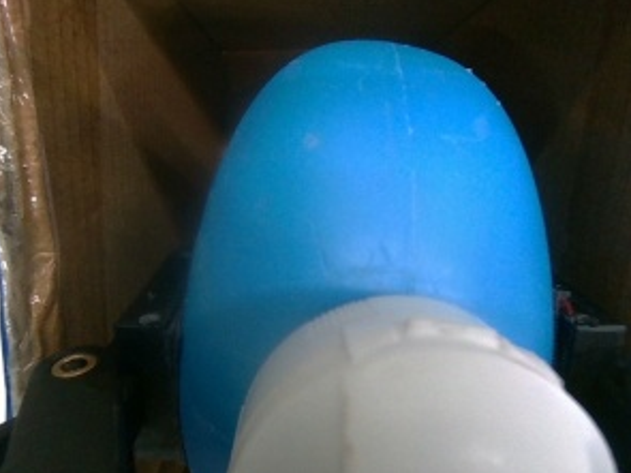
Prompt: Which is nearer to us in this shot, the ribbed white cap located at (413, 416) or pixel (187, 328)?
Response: The ribbed white cap located at (413, 416) is the nearer one.

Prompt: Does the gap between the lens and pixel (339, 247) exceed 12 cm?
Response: no

